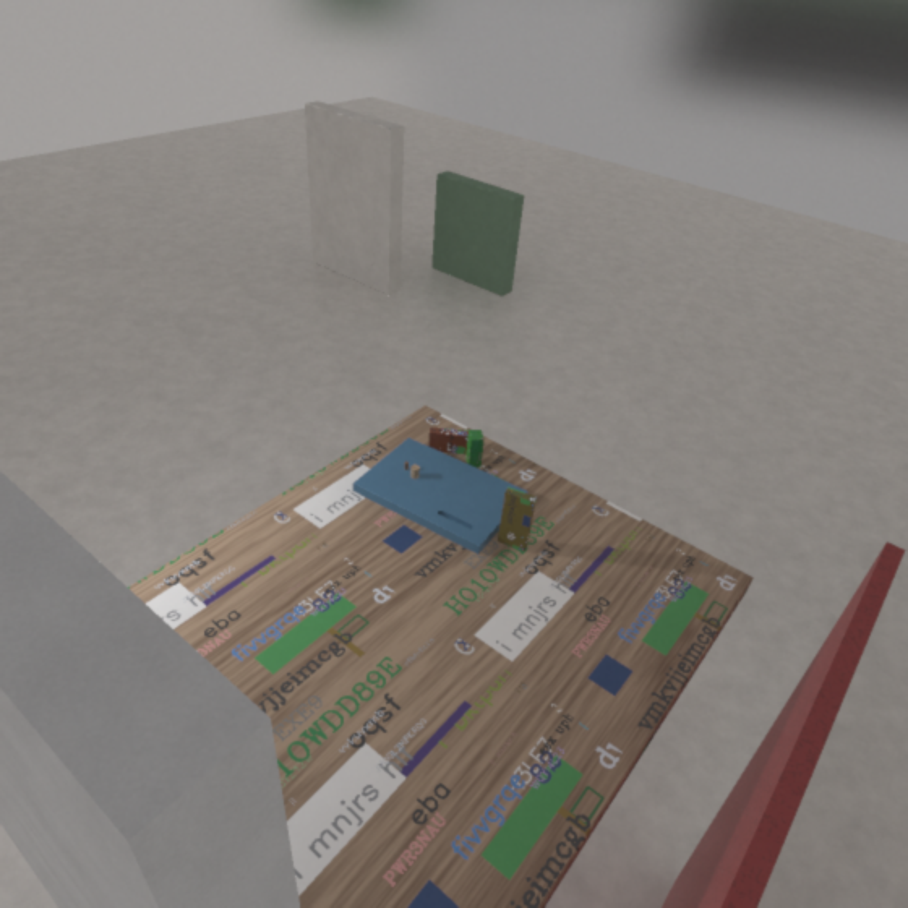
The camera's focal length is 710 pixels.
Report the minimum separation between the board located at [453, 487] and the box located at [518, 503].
About 0.3 in

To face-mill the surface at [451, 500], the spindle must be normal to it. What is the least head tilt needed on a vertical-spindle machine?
About 0°

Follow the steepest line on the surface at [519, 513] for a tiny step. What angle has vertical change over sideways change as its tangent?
About 90°

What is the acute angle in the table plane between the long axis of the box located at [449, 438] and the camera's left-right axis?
About 4°

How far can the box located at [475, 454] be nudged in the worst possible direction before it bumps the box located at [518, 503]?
About 5.7 in

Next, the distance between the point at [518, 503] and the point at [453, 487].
About 5.5 in

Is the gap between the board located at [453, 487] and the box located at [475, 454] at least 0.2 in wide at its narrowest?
Yes

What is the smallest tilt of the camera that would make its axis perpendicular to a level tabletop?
About 52°

